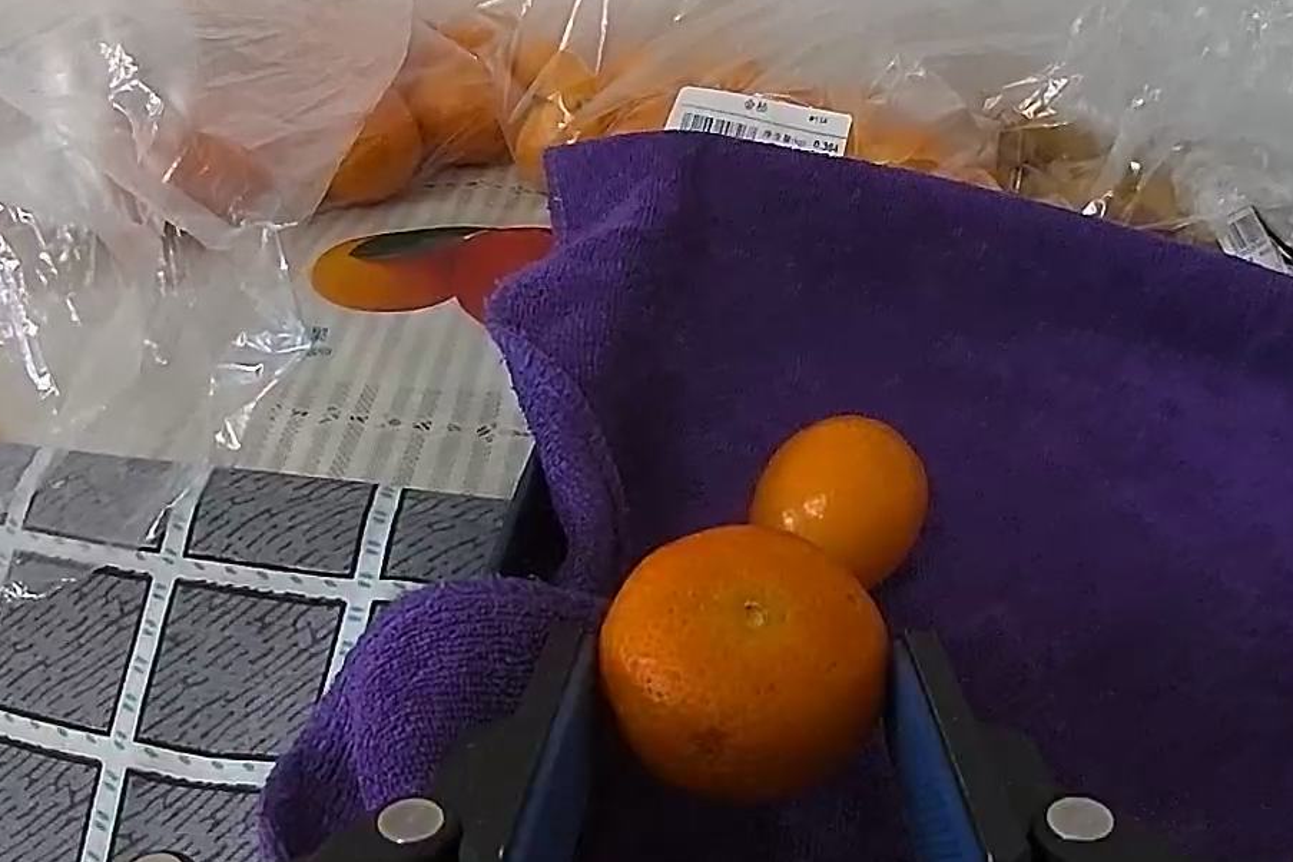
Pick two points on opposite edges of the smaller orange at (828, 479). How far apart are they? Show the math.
Actual size ≈ 3.0 cm
Opposite edges: (777, 451), (921, 531)
Apparent size = √((921 - 777)² + (531 - 451)²) = 165 px
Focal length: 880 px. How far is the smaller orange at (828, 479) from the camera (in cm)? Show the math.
Distance = focal length · actual size / apparent size = 880 · 3.0 / 165 = 16.0 cm
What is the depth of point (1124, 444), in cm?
21.6
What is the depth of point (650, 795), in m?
0.126
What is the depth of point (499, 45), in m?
0.275
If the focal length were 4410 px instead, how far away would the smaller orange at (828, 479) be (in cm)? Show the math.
Distance = focal length · actual size / apparent size = 4410 · 3.0 / 165 = 80.2 cm
